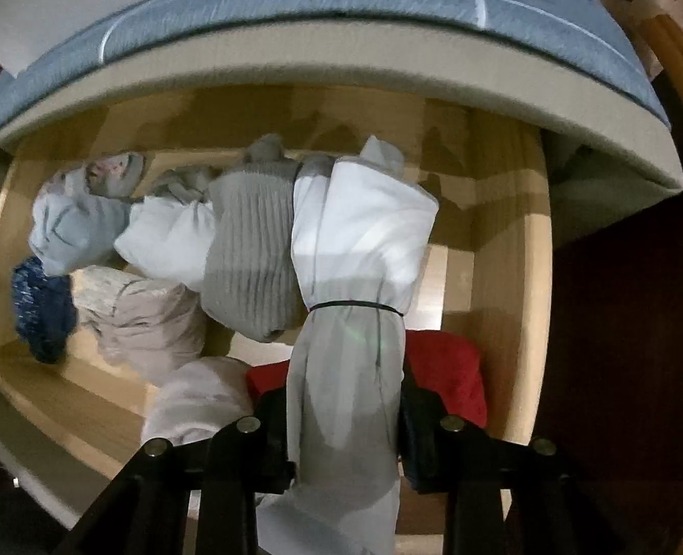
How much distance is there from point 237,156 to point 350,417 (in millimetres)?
221

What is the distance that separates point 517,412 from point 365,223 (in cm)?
11.6

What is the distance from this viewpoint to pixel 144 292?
0.17 meters

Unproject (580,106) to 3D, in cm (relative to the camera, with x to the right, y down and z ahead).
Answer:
(7.3, -5.3, 6.5)

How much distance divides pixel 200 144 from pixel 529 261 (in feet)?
0.87

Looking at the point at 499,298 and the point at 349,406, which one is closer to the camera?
the point at 349,406

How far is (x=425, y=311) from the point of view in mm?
212

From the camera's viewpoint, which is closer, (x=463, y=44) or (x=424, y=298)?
(x=463, y=44)

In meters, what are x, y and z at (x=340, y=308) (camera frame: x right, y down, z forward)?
(0.000, 0.011, 0.109)

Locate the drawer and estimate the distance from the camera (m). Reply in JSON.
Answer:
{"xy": [515, 264], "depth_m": 0.151}

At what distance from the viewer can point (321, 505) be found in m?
0.08

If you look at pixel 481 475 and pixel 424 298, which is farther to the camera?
pixel 424 298

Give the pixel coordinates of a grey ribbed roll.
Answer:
[249,255]

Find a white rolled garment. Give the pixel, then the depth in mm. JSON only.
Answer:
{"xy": [362, 244], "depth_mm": 114}

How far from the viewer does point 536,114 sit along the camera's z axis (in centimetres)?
6.8

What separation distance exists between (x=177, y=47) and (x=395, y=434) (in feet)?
0.48

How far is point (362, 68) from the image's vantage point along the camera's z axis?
7.0 centimetres

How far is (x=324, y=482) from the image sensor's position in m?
0.08

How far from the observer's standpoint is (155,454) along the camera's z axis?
63 mm

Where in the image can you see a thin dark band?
[351, 306]

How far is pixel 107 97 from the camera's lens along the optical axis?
0.08 meters
